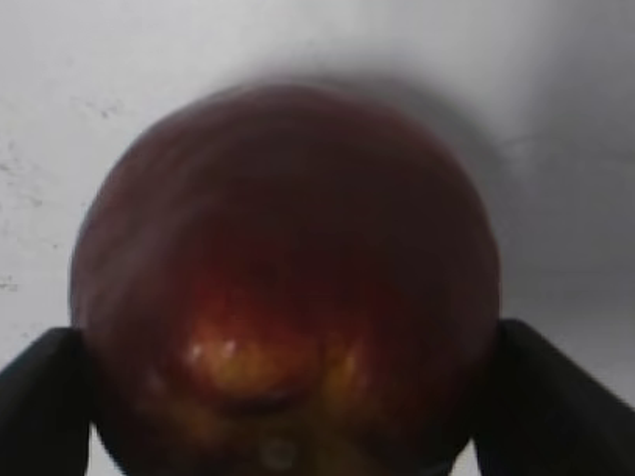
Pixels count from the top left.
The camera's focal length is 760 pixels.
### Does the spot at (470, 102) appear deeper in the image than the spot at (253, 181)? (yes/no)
Yes

